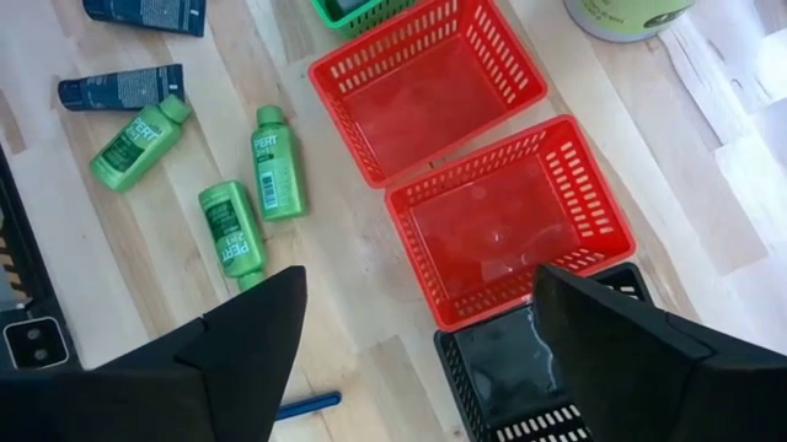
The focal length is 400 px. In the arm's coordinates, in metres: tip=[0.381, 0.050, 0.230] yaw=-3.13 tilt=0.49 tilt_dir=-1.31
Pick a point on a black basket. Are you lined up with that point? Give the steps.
Black basket: pixel (512, 399)
Going straight down, the gripper lands at: (439, 272)
Offset right in the picture ≈ 0.060 m
Offset up in the picture ≈ -0.105 m
Picture right, in the arm's axes = (cos(yaw), sin(yaw)) = (cos(-3.13), sin(-3.13)) = (-1.000, -0.012)
Picture up, in the arm's axes = (-sin(yaw), cos(yaw)) = (0.012, -1.000)
Move = offset right × picture right + offset up × picture up = 0.060 × (-1.000, -0.012) + (-0.105) × (0.012, -1.000) = (-0.061, 0.104) m
Target = tip + move = (0.381, 0.050) + (-0.061, 0.104) = (0.320, 0.154) m
Distance to move = √((-0.061)² + 0.104²) = 0.121 m
Lined up (within 0.02 m)? 0.121 ≥ 0.02, so no
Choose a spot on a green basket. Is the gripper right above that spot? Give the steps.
Green basket: pixel (367, 22)
Going straight down, the gripper lands at: (439, 272)
Offset right in the picture ≈ -0.057 m
Offset up in the picture ≈ 0.203 m
Picture right, in the arm's axes = (cos(yaw), sin(yaw)) = (cos(-3.13), sin(-3.13)) = (-1.000, -0.012)
Picture up, in the arm's axes = (-sin(yaw), cos(yaw)) = (0.012, -1.000)
Move = offset right × picture right + offset up × picture up = -0.057 × (-1.000, -0.012) + 0.203 × (0.012, -1.000) = (0.059, -0.202) m
Target = tip + move = (0.381, 0.050) + (0.059, -0.202) = (0.440, -0.152) m
Distance to move = √(0.059² + (-0.202)²) = 0.210 m
Lined up (within 0.02 m)? 0.210 ≥ 0.02, so no
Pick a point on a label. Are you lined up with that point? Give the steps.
Label: pixel (230, 240)
Going straight down, the gripper lands at: (439, 272)
Offset right in the picture ≈ -0.172 m
Offset up in the picture ≈ 0.025 m
Picture right, in the arm's axes = (cos(yaw), sin(yaw)) = (cos(-3.13), sin(-3.13)) = (-1.000, -0.012)
Picture up, in the arm's axes = (-sin(yaw), cos(yaw)) = (0.012, -1.000)
Move = offset right × picture right + offset up × picture up = -0.172 × (-1.000, -0.012) + 0.025 × (0.012, -1.000) = (0.172, -0.023) m
Target = tip + move = (0.381, 0.050) + (0.172, -0.023) = (0.553, 0.027) m
Distance to move = √(0.172² + (-0.023)²) = 0.174 m
Lined up (within 0.02 m)? 0.174 ≥ 0.02, so no
